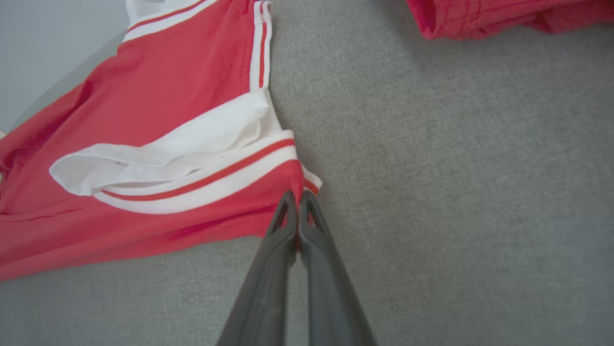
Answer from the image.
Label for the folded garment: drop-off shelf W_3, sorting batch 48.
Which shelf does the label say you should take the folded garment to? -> The label says to take it to shelf W_3.
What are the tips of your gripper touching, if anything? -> The edge of a red garment with white bands
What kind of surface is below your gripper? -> A plain grey, fabric-like surface
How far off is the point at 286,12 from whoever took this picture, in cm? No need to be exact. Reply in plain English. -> Around 18 centimeters.
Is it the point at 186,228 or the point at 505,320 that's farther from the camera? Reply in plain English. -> The point at 186,228, I'd say.
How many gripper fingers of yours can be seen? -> Two
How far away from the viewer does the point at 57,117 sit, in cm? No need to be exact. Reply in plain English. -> About 23 centimeters from the camera.
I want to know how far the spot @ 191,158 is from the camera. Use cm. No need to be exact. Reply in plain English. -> Close to 15 centimeters.
